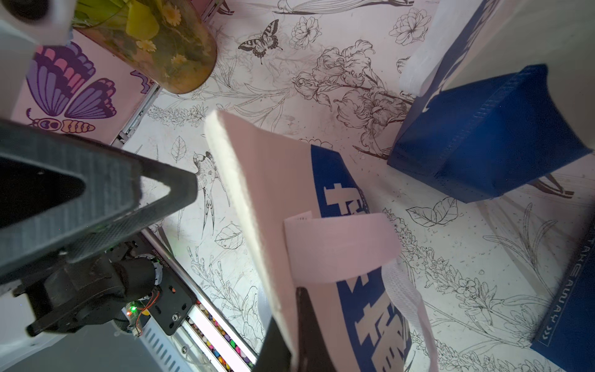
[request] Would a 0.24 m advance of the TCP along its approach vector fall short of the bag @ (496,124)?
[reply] no
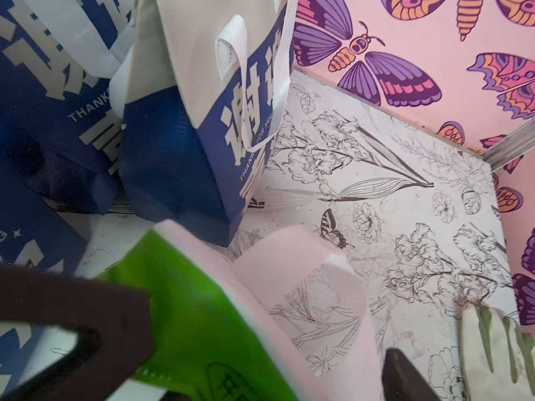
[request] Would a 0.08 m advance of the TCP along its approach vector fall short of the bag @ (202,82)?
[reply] yes
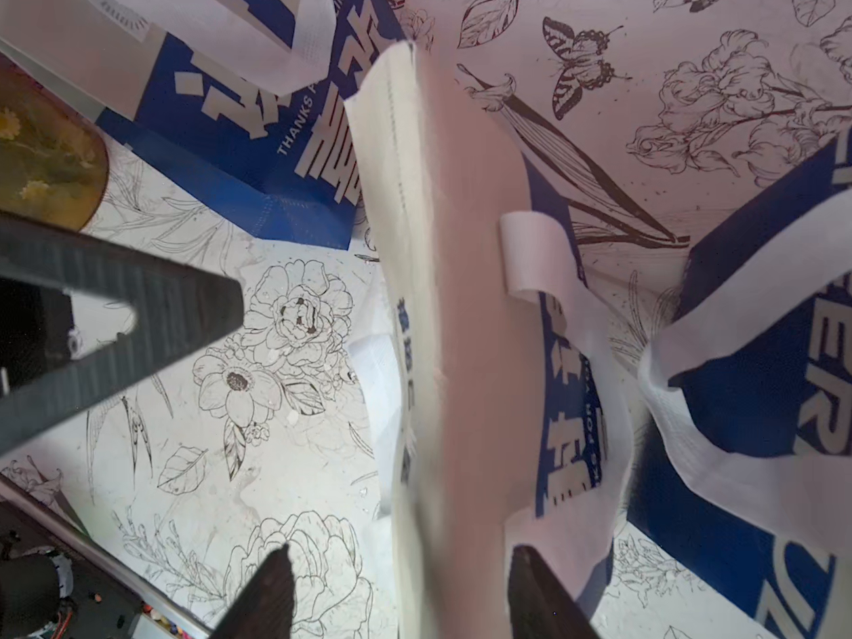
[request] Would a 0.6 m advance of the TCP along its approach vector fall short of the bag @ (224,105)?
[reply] no
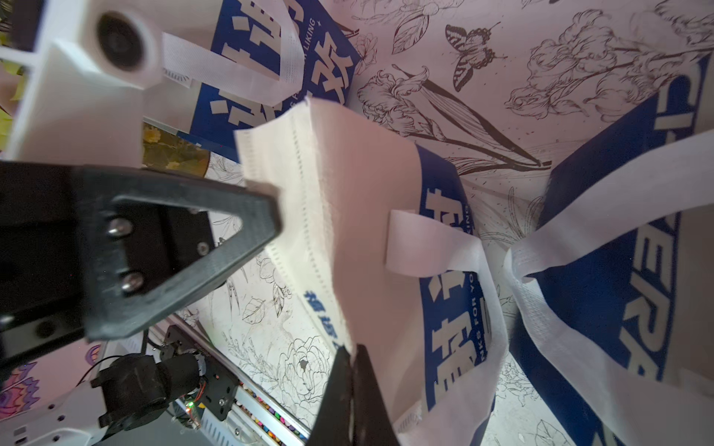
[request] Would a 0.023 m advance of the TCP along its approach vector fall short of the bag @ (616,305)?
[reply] yes
